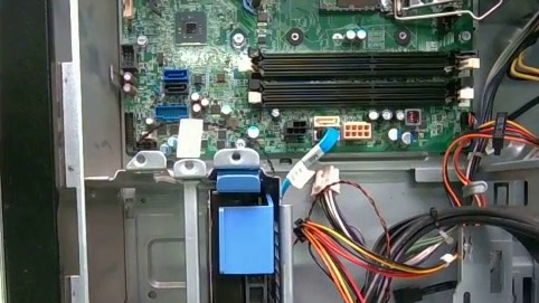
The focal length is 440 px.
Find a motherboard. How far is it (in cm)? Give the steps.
Pixel: (271, 41)
Edges: (121, 49), (471, 49)
Span in the image = 471 - 121 = 350 px
True span ~ 24.4 cm
Depth = focal length * true span / span in the image = 440 * 24.4 / 350 = 30.7 cm
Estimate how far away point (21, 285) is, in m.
0.155
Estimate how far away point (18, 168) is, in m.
0.153
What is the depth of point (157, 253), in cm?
32.8
